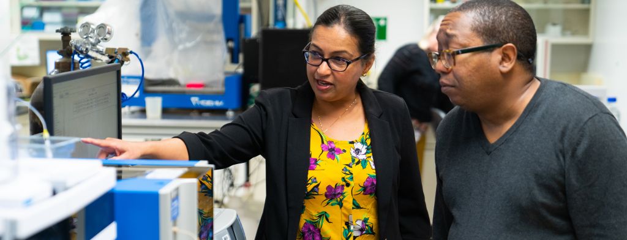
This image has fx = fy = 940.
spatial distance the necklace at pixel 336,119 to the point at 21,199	1.40 m.
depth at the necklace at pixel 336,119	3.02 m.
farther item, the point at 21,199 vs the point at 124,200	The point at 124,200.
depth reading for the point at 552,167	2.46 m.
